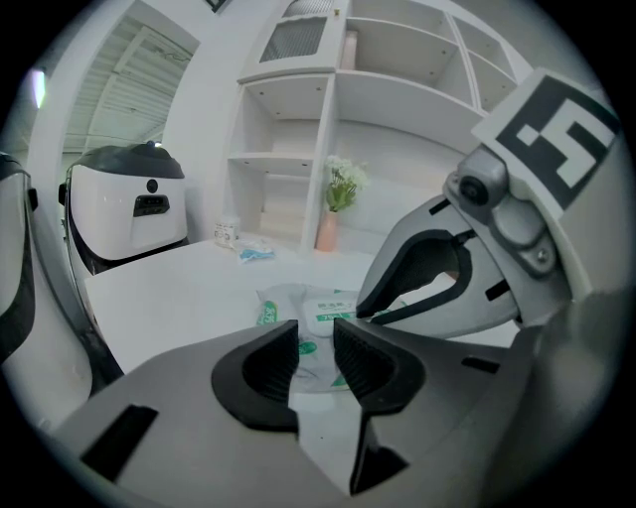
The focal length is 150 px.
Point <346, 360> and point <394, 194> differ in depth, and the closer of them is point <346, 360>.
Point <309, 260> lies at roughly 38.0 centimetres from the camera.
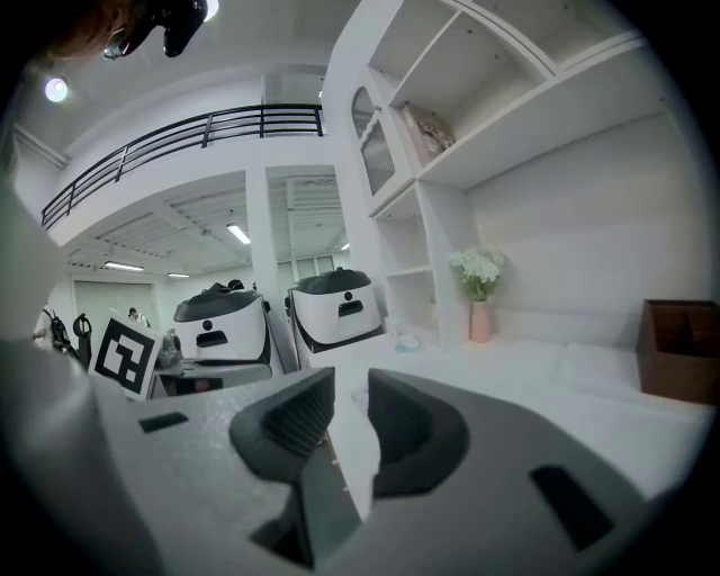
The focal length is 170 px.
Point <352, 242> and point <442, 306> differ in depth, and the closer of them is point <442, 306>.
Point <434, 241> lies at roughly 42.7 centimetres from the camera.
